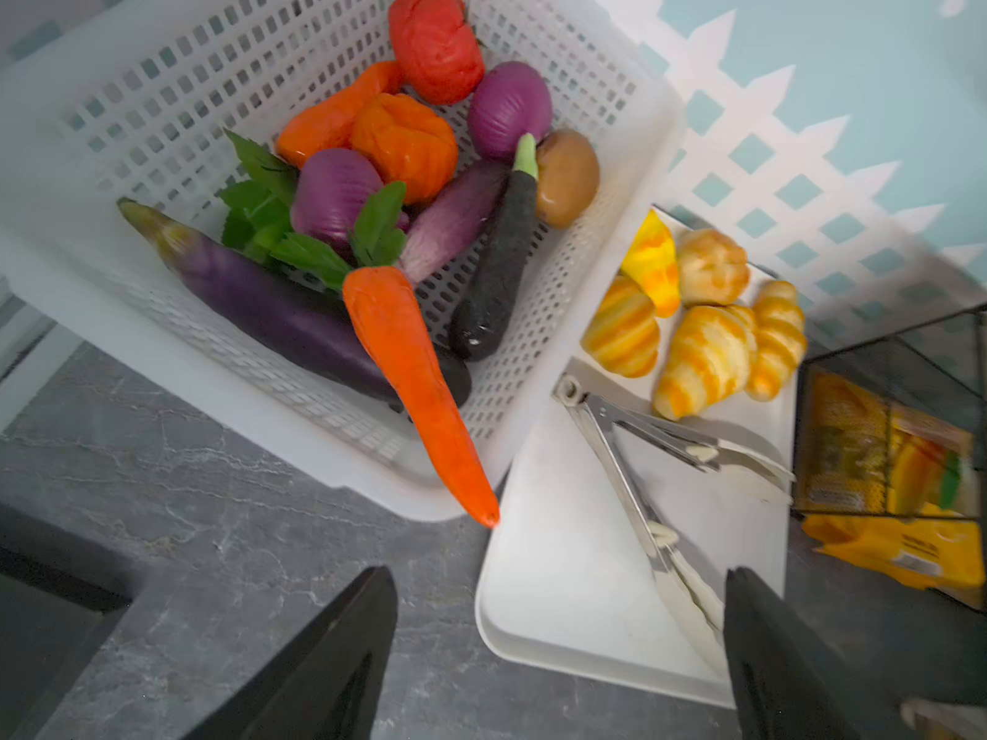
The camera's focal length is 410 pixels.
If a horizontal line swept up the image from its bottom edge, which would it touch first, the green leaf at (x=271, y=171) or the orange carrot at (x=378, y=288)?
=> the orange carrot
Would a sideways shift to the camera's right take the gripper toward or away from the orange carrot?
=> away from
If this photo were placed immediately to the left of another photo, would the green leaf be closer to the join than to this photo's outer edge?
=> no
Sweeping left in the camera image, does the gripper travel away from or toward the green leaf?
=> toward
